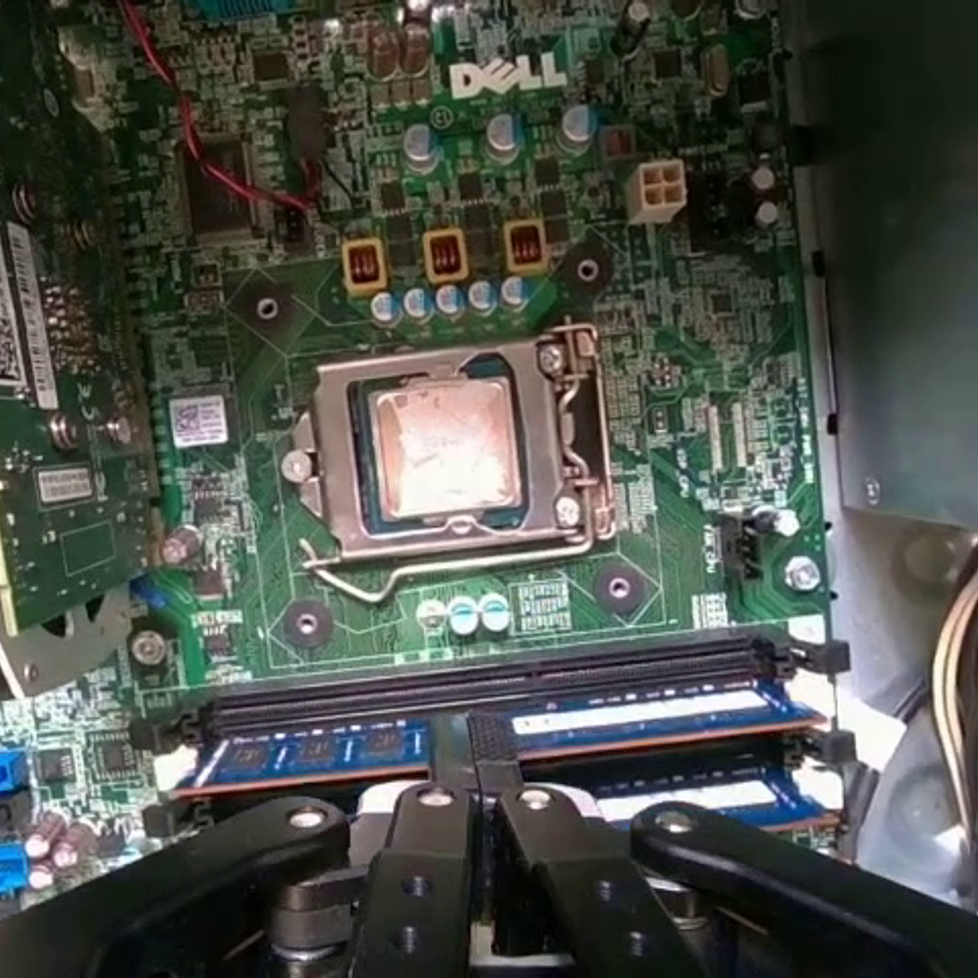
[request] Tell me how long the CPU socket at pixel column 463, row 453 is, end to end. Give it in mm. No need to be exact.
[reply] 74 mm.
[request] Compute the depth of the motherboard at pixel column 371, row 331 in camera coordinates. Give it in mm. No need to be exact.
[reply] 188 mm.
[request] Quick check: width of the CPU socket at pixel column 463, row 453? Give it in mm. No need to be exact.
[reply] 52 mm.
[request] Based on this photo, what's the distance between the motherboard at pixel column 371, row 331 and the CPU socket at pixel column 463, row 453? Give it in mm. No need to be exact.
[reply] 36 mm.
